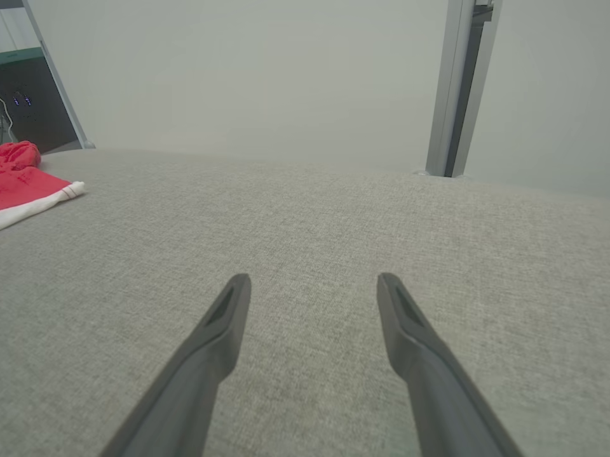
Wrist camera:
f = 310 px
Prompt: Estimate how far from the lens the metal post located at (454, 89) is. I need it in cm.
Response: 50.6 cm, roughly.

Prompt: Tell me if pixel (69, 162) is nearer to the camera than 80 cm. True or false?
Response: True.

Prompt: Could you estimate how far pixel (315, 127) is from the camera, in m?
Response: Pixel (315, 127) sits about 0.633 m away.

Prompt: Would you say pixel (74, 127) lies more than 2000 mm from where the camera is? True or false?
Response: False.

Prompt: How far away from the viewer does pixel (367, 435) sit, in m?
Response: That's 0.086 m.

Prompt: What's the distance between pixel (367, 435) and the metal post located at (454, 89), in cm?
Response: Close to 54.7 cm.

